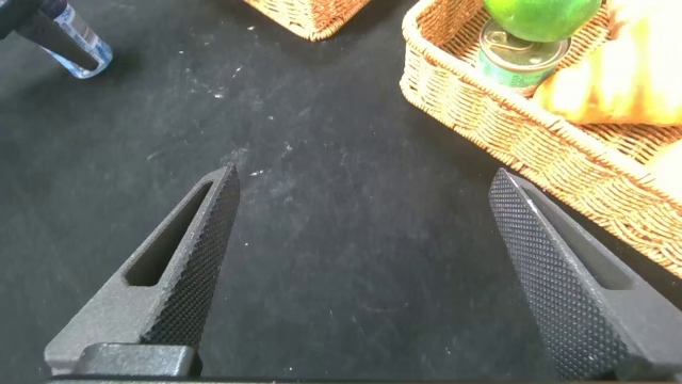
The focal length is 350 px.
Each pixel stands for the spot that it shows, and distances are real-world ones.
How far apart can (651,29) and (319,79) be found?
0.246m

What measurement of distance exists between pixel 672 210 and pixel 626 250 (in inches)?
2.23

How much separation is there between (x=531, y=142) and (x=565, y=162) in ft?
0.082

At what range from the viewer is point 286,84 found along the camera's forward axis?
0.334 m

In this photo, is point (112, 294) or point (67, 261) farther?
point (67, 261)

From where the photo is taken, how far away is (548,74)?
0.264m

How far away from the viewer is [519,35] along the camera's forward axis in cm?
25.3

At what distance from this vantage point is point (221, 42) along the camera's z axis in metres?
0.368

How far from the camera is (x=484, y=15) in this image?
329mm

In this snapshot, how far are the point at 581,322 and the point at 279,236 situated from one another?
22.2 cm

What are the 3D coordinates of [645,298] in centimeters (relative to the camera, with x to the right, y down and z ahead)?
(6.8, 2.3, 7.5)

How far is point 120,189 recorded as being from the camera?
1.025 feet

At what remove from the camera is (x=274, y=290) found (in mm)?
259

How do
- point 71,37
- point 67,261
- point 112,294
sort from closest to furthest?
1. point 112,294
2. point 67,261
3. point 71,37

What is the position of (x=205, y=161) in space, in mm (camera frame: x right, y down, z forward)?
(-121, -31, 312)

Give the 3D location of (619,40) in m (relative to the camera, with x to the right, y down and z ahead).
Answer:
(0.193, -0.107, 0.235)

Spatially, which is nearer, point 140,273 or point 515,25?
point 140,273

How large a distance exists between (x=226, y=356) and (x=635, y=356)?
24.0 cm

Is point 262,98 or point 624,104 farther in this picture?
point 262,98

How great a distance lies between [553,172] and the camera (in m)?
0.245

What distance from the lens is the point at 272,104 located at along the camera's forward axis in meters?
0.326

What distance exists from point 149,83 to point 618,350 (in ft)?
1.352

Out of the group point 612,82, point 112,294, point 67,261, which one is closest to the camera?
point 112,294
